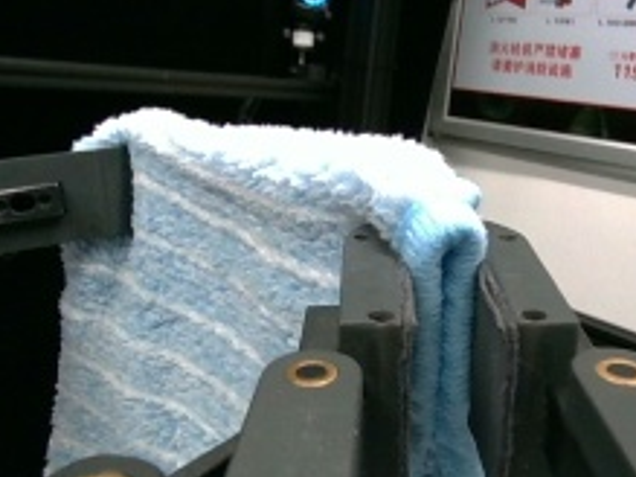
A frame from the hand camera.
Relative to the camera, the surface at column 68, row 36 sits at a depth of 103.5 centimeters.
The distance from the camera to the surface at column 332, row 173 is 13.2 centimeters.
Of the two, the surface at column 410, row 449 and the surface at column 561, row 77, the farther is the surface at column 561, row 77.
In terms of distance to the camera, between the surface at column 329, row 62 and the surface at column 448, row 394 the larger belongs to the surface at column 329, row 62.
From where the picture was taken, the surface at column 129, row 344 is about 18.6 centimeters away.
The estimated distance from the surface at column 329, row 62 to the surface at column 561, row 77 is 47.9 centimeters.
